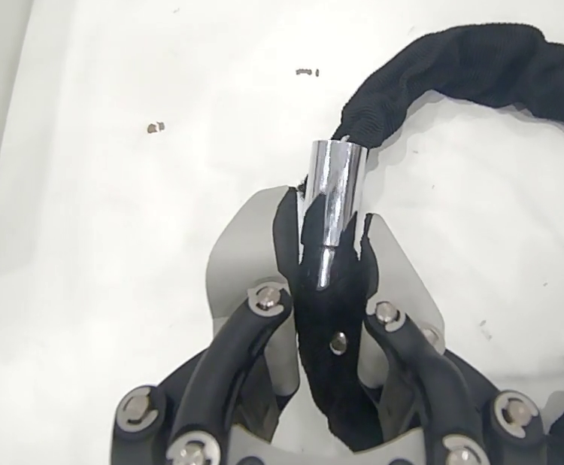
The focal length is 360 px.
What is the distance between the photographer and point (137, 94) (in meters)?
0.196

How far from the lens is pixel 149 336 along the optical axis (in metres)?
0.160

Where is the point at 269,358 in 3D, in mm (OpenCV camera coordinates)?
(-3, 30, 86)

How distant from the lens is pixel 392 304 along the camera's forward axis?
0.299 feet

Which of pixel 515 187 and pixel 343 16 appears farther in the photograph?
pixel 343 16

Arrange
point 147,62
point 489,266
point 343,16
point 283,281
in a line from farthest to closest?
point 147,62 > point 343,16 > point 489,266 > point 283,281

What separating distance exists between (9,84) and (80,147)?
0.079 metres

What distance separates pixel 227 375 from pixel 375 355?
35mm

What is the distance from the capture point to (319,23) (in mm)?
182

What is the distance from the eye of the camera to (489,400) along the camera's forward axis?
7.3 cm

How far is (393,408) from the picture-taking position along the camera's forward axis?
82mm

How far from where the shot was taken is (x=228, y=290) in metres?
0.100

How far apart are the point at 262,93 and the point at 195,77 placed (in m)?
0.040

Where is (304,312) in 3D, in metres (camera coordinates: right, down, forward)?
(0.007, 0.025, 0.112)

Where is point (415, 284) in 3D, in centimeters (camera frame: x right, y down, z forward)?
(3.8, 1.5, 9.9)

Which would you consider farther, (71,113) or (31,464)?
(71,113)

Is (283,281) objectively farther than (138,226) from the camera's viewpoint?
No

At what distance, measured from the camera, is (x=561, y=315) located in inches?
4.82

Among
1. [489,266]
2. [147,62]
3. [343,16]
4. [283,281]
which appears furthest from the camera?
[147,62]

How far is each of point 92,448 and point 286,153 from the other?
14.7cm

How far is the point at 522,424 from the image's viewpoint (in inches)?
2.62

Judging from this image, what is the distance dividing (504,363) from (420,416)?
0.262ft

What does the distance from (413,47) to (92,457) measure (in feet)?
0.695
